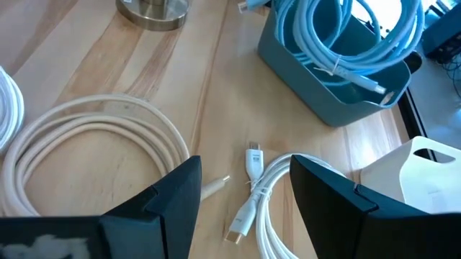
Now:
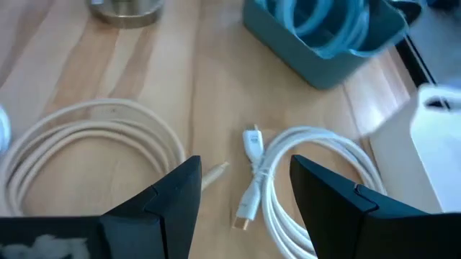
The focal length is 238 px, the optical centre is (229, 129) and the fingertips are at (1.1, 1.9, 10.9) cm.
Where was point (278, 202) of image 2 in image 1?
[270, 223]
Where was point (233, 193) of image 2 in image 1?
[229, 207]
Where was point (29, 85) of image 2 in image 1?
[49, 69]
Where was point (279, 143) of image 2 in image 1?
[278, 165]
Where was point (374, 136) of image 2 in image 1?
[365, 173]
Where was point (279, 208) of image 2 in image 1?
[270, 229]
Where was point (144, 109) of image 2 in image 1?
[155, 111]
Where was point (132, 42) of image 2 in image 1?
[153, 44]
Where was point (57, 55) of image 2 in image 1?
[80, 44]
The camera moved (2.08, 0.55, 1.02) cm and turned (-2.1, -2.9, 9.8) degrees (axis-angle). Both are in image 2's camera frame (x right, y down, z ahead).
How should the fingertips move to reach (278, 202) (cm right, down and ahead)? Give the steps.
Same point in image 1: (270, 223)
Lens distortion: small
Corrected for the turn = (270, 223) rotated by (2.1, 2.9, -9.8) degrees = (297, 205)
Disparity in x = 297 − 278 = 19 px
Pixels from centre = 297 − 229 = 68 px
Depth = (focal length × move right − pixels from centre × move ahead) ÷ disparity = (238 × 2.08 − 68 × 1.02) ÷ 19 = (495.04 − 69.36) ÷ 19 = 425.68 ÷ 19 = 22.4 cm
Right of the camera = (x − centre x) × depth ÷ focal length = (278 − 229) × 22.4 ÷ 238 = 4.6 cm
Down from the camera = (y − centre y) × depth ÷ focal length = (202 − 129) × 22.4 ÷ 238 = 6.9 cm
Offset = (right, down, depth) − fingertips = (4.6, 6.9, 22.4) − (1.1, 1.9, 10.9) = (3.5, 5.0, 11.5) cm
Is that point where the fingertips would close? no
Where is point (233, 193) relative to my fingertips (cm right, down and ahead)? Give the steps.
Same point in image 1: (229, 207)
Lens distortion: small
Corrected for the turn = (229, 207) rotated by (2.1, 2.9, -9.8) degrees = (253, 196)
Disparity in x = 253 − 233 = 20 px
Pixels from centre = 253 − 229 = 24 px
Depth = (focal length × move right − pixels from centre × move ahead) ÷ disparity = (238 × 2.08 − 24 × 1.02) ÷ 20 = (495.04 − 24.48) ÷ 20 = 470.56 ÷ 20 = 23.5 cm
Right of the camera = (x − centre x) × depth ÷ focal length = (233 − 229) × 23.5 ÷ 238 = 0.4 cm
Down from the camera = (y − centre y) × depth ÷ focal length = (193 − 129) × 23.5 ÷ 238 = 6.3 cm
Offset = (right, down, depth) − fingertips = (0.4, 6.3, 23.5) − (1.1, 1.9, 10.9) = (-0.7, 4.4, 12.6) cm
Is that point where the fingertips would close? no
